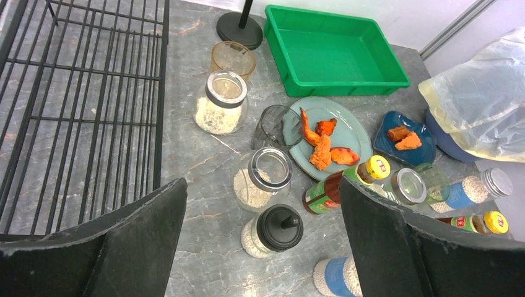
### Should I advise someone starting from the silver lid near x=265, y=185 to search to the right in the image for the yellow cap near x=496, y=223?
yes

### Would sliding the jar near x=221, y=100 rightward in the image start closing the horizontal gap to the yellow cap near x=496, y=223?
yes

